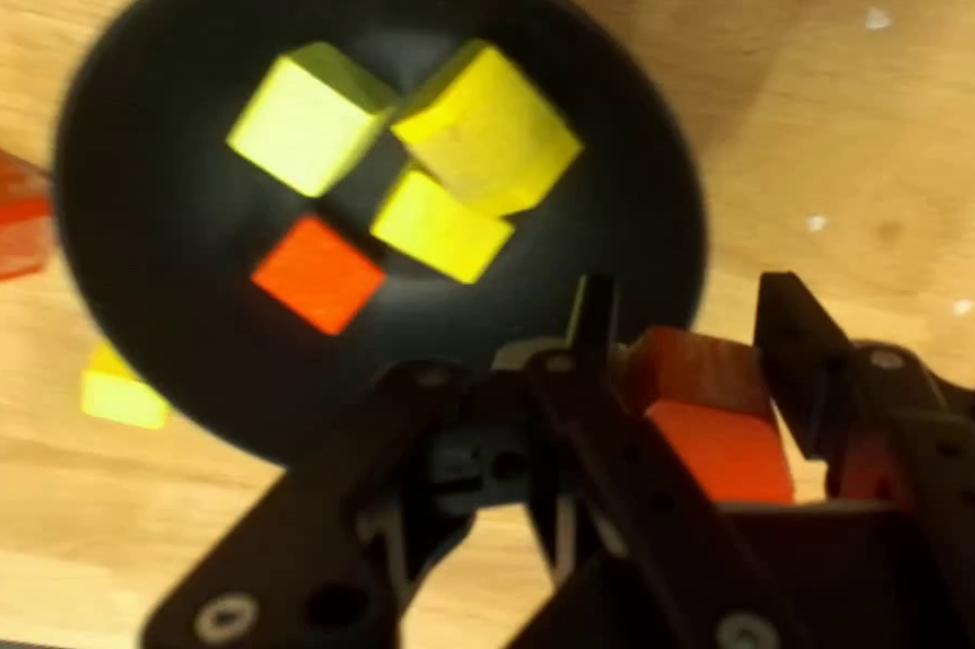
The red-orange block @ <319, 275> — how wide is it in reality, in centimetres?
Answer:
3.4 centimetres
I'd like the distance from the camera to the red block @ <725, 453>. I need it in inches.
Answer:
5.4 inches
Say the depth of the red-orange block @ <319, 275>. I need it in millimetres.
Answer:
266 millimetres
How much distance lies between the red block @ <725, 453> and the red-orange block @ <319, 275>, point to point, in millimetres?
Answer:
170 millimetres
